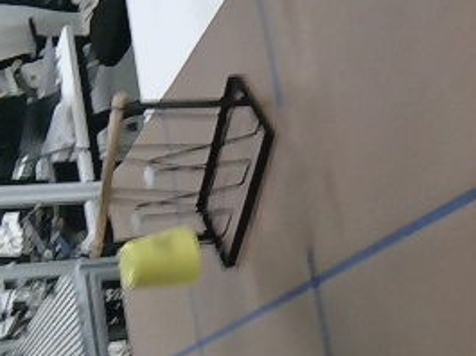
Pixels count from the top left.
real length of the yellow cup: 10 centimeters.
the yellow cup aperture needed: 6 centimeters.
